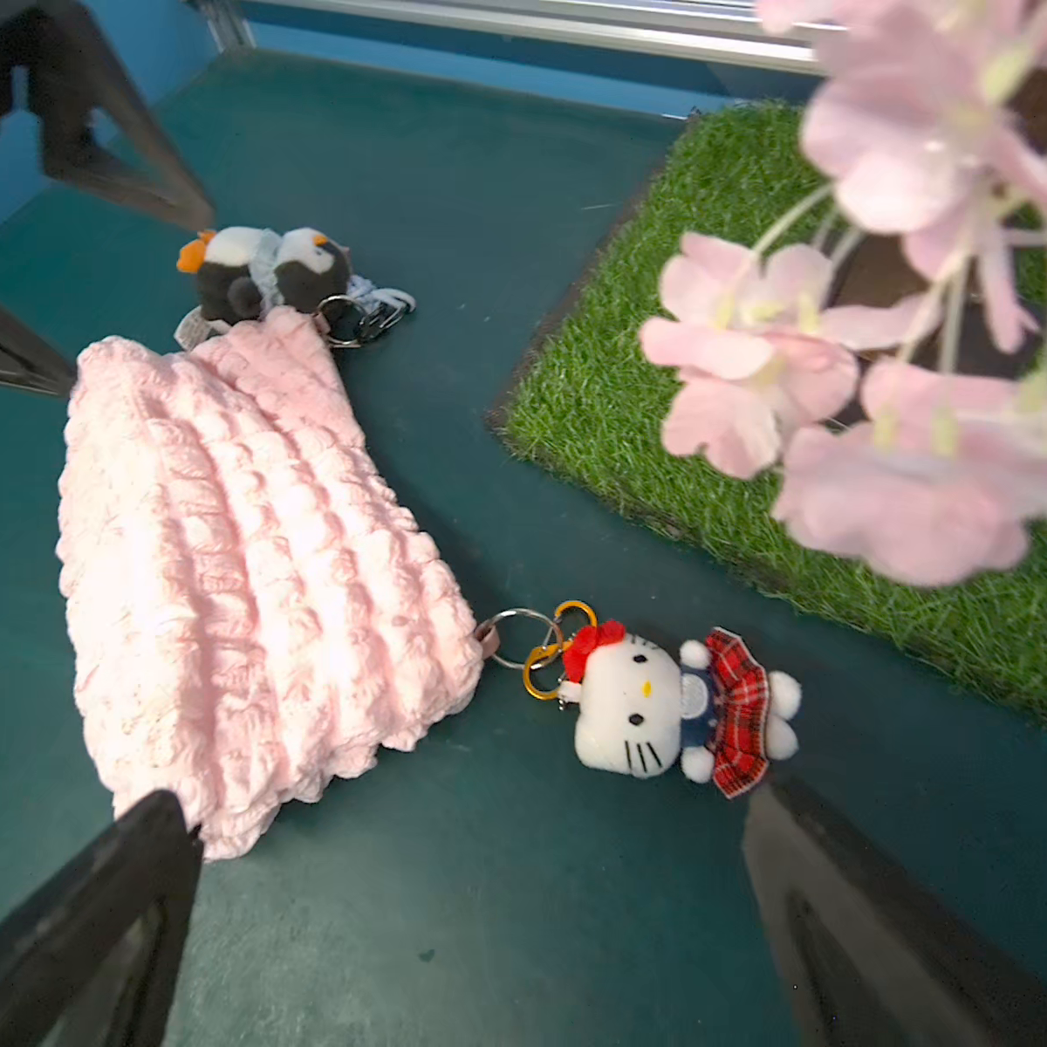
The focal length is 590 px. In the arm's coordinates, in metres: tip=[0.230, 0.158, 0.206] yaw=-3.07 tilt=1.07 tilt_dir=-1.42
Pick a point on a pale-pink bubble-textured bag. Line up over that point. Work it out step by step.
Pale-pink bubble-textured bag: pixel (243, 589)
Spot straight below the gripper: (523, 895)
Offset right in the image ≈ -0.125 m
Offset up in the image ≈ 0.116 m
Image right, in the arm's axes = (cos(yaw), sin(yaw)) = (cos(-3.07), sin(-3.07)) = (-0.997, -0.072)
Image up, in the arm's axes = (-sin(yaw), cos(yaw)) = (0.072, -0.997)
Move = offset right × image right + offset up × image up = -0.125 × (-0.997, -0.072) + 0.116 × (0.072, -0.997) = (0.133, -0.107) m
New position = tip + move = (0.230, 0.158) + (0.133, -0.107) = (0.363, 0.051) m
Distance to move = √(0.133² + (-0.107)²) = 0.171 m
Lined up before moving (within 0.02 m)? 0.171 ≥ 0.02, so no
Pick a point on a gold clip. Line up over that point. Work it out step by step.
Gold clip: pixel (550, 653)
Spot straight below the gripper: (523, 895)
Offset right in the image ≈ 0.020 m
Offset up in the image ≈ 0.100 m
Image right, in the arm's axes = (cos(yaw), sin(yaw)) = (cos(-3.07), sin(-3.07)) = (-0.997, -0.072)
Image up, in the arm's axes = (-sin(yaw), cos(yaw)) = (0.072, -0.997)
Move = offset right × image right + offset up × image up = 0.020 × (-0.997, -0.072) + 0.100 × (0.072, -0.997) = (-0.013, -0.101) m
New position = tip + move = (0.230, 0.158) + (-0.013, -0.101) = (0.217, 0.057) m
Distance to move = √((-0.013)² + (-0.101)²) = 0.102 m
Lined up before moving (within 0.02 m)? 0.102 ≥ 0.02, so no
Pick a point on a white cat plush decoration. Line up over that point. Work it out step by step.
White cat plush decoration: pixel (660, 708)
Spot straight below the gripper: (523, 895)
Offset right in the image ≈ 0.066 m
Offset up in the image ≈ 0.064 m
Image right, in the arm's axes = (cos(yaw), sin(yaw)) = (cos(-3.07), sin(-3.07)) = (-0.997, -0.072)
Image up, in the arm's axes = (-sin(yaw), cos(yaw)) = (0.072, -0.997)
Move = offset right × image right + offset up × image up = 0.066 × (-0.997, -0.072) + 0.064 × (0.072, -0.997) = (-0.061, -0.069) m
New position = tip + move = (0.230, 0.158) + (-0.061, -0.069) = (0.169, 0.089) m
Distance to move = √((-0.061)² + (-0.069)²) = 0.092 m
Lined up before moving (within 0.02 m)? 0.092 ≥ 0.02, so no
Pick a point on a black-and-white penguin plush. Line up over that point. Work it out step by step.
Black-and-white penguin plush: pixel (266, 273)
Spot straight below the gripper: (523, 895)
Offset right in the image ≈ -0.162 m
Offset up in the image ≈ 0.356 m
Image right, in the arm's axes = (cos(yaw), sin(yaw)) = (cos(-3.07), sin(-3.07)) = (-0.997, -0.072)
Image up, in the arm's axes = (-sin(yaw), cos(yaw)) = (0.072, -0.997)
Move = offset right × image right + offset up × image up = -0.162 × (-0.997, -0.072) + 0.356 × (0.072, -0.997) = (0.187, -0.343) m
New position = tip + move = (0.230, 0.158) + (0.187, -0.343) = (0.417, -0.185) m
Distance to move = √(0.187² + (-0.343)²) = 0.391 m
Lined up before moving (within 0.02 m)? 0.391 ≥ 0.02, so no
